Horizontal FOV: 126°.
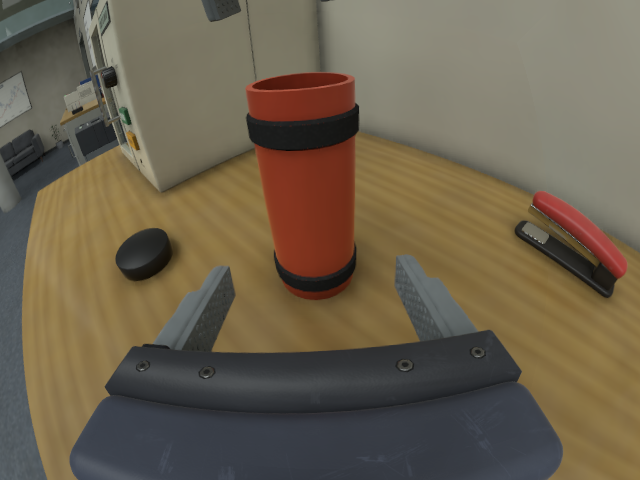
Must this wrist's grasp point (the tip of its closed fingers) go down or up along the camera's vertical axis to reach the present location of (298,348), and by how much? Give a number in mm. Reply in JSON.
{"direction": "down", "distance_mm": 62}

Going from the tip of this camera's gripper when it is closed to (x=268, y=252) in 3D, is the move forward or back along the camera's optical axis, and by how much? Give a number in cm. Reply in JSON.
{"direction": "forward", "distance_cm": 13.4}

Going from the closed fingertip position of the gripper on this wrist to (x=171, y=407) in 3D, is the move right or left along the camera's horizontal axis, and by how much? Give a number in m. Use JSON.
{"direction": "left", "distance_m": 0.031}

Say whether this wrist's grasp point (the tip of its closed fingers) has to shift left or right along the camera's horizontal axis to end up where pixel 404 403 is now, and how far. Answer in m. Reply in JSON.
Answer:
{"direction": "right", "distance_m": 0.023}

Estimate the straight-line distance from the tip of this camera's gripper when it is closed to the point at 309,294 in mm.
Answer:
84

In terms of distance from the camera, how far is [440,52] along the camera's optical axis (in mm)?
351

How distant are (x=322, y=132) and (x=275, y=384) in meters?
0.129

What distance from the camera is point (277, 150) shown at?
162mm

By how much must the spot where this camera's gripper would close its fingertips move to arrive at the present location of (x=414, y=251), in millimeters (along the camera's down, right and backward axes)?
(-9, 100, -122)

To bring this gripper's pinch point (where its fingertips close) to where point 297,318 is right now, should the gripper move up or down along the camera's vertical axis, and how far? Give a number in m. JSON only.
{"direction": "down", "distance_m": 0.044}

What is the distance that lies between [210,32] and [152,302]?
38.3cm

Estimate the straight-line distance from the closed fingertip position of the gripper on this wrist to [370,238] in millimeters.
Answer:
154

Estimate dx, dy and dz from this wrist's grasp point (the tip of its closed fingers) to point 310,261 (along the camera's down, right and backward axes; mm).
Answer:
(-5, -3, -54)

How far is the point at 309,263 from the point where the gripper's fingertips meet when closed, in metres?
0.055

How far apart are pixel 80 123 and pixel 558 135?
3.113 meters

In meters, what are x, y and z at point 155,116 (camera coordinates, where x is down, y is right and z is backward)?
(-0.177, -0.236, -0.347)

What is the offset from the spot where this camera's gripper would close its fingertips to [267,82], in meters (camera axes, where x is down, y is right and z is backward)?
(-0.128, -0.032, -0.015)

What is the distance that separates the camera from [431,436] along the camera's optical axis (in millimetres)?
45

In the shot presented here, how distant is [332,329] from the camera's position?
22.4 centimetres

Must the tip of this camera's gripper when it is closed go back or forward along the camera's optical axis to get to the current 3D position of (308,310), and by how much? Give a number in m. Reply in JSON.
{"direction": "forward", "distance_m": 0.077}
